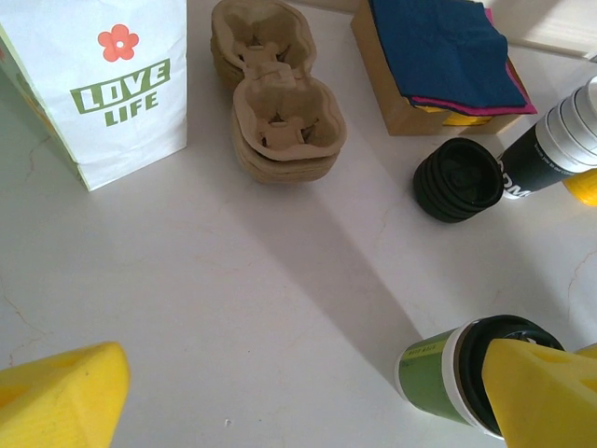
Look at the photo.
Range to the surface at <205, 138>?
[1] 41 centimetres
[2] 24 centimetres
1

Distance from camera: which is greater, the surface at <136, 102> or the surface at <14, 161>?
[1] the surface at <14, 161>
[2] the surface at <136, 102>
1

what is distance of the surface at <262, 291> to the camera
[1] 17 centimetres
[2] 36 centimetres
[3] 25 centimetres
2

distance camera the surface at <63, 175>
[1] 74 centimetres
[2] 35 centimetres
[3] 155 centimetres
2

So how far away from us is the surface at <354, 232> in this picture?
[1] 42 centimetres
[2] 59 centimetres
[3] 21 centimetres
[4] 30 centimetres
1

From the camera, how far is the surface at <424, 371>?
[1] 31 centimetres
[2] 48 centimetres
1

